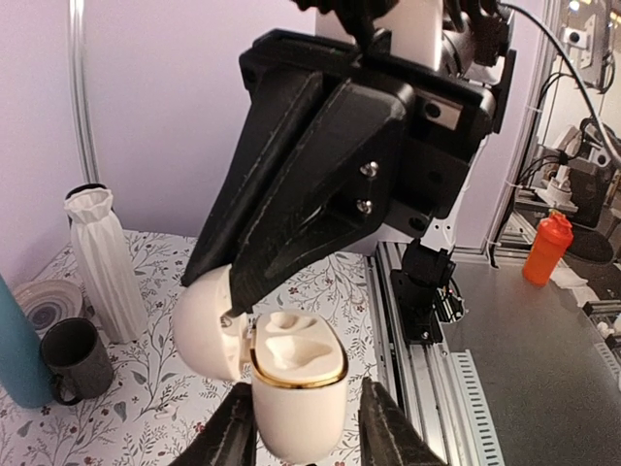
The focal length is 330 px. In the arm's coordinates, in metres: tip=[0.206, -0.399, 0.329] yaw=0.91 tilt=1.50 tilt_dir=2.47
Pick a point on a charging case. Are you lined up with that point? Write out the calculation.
Charging case: at (294, 351)
Spot straight below the gripper: (308, 396)
Gap right in the image ≈ -0.005 m
Gap up in the image ≈ -0.006 m (measured in the arm's xy plane; from this camera angle, the point appears above the landing spot)
Image right, in the arm's axes = (cos(yaw), sin(yaw)) = (cos(0.91), sin(0.91)) = (0.614, 0.790)
Image up, in the arm's axes = (-sin(yaw), cos(yaw)) = (-0.790, 0.614)
Move = gap right × image right + gap up × image up = -0.005 × (0.614, 0.790) + (-0.006) × (-0.790, 0.614) = (0.002, -0.008) m
Target = tip + move = (0.206, -0.399) + (0.002, -0.008) = (0.208, -0.407) m
Length of the move = √(0.002² + (-0.008)²) = 0.008 m
Lined up (within 0.02 m)? 0.008 < 0.02, so yes
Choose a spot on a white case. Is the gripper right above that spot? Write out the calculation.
White case: at (98, 238)
Spot straight below the gripper: (308, 396)
Gap right in the image ≈ -0.260 m
Gap up in the image ≈ 0.258 m
Image right, in the arm's axes = (cos(yaw), sin(yaw)) = (cos(0.91), sin(0.91)) = (0.614, 0.790)
Image up, in the arm's axes = (-sin(yaw), cos(yaw)) = (-0.790, 0.614)
Move = gap right × image right + gap up × image up = -0.260 × (0.614, 0.790) + 0.258 × (-0.790, 0.614) = (-0.363, -0.047) m
Target = tip + move = (0.206, -0.399) + (-0.363, -0.047) = (-0.157, -0.446) m
Length of the move = √((-0.363)² + (-0.047)²) = 0.366 m
Lined up (within 0.02 m)? 0.366 ≥ 0.02, so no
